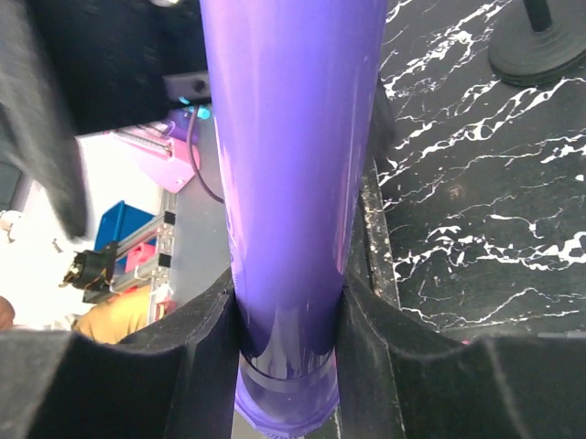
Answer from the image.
**Question:** Which lies at the greater depth: the violet microphone located at [293, 183] or pixel [243, 267]?
**Answer:** That's pixel [243, 267].

**Question:** Does pixel [273, 327] or pixel [478, 236] sit farther from the camera?
**Answer:** pixel [478, 236]

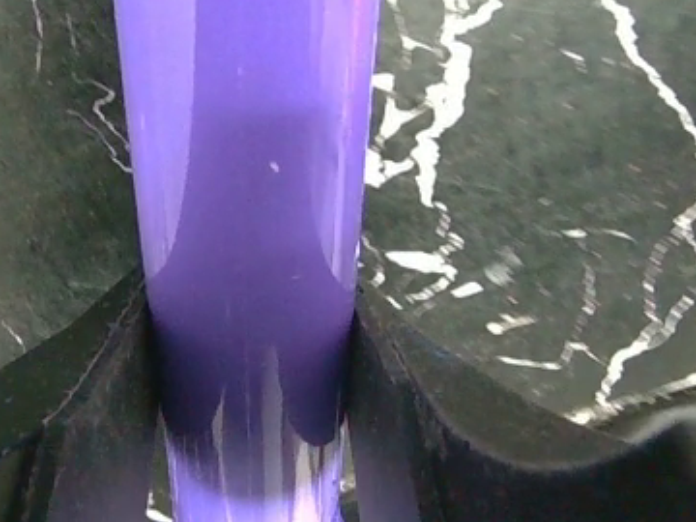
**Question:** Which lies at the greater depth: pixel [453, 20] or the violet mic located at [248, 116]?
**Answer:** That's pixel [453, 20].

**Question:** Does pixel [606, 53] or pixel [495, 470] sit farther from the camera?
**Answer:** pixel [606, 53]

